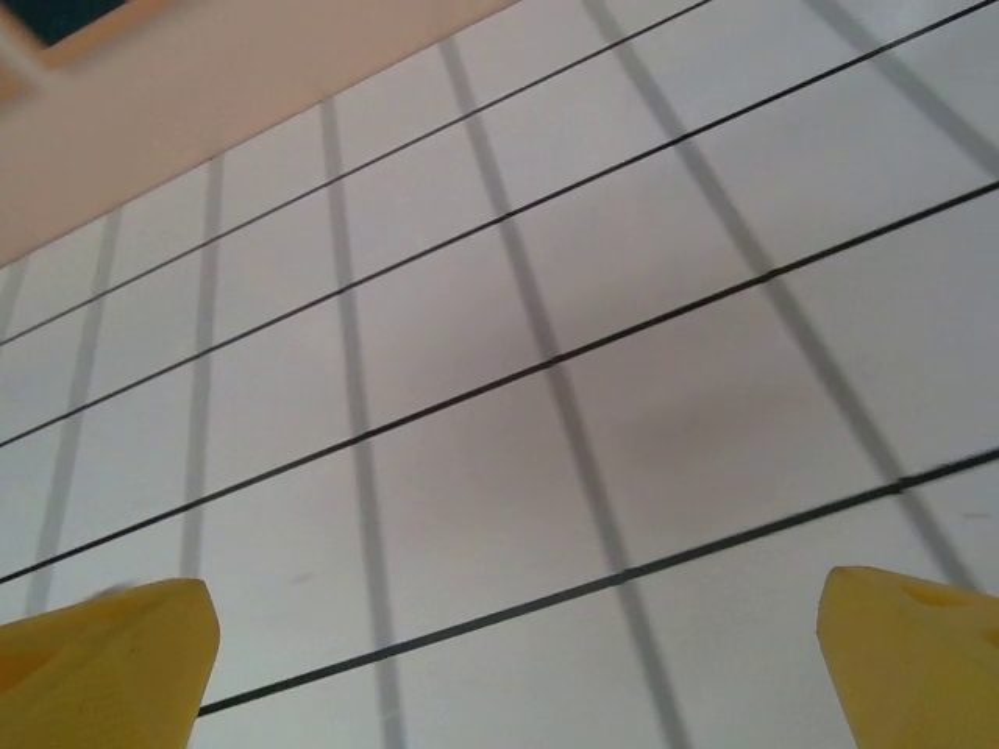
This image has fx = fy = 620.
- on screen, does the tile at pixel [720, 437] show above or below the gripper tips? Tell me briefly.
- The tile at pixel [720, 437] appears above the gripper tips in the picture.
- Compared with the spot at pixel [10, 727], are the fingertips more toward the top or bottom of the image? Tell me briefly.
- The fingertips are closer to the top edge than the spot at pixel [10, 727].
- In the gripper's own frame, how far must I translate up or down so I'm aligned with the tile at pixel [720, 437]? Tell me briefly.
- It's 5.4 cm down in the gripper's frame.
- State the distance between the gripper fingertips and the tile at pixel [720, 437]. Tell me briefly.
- Approximately 16.8 cm.
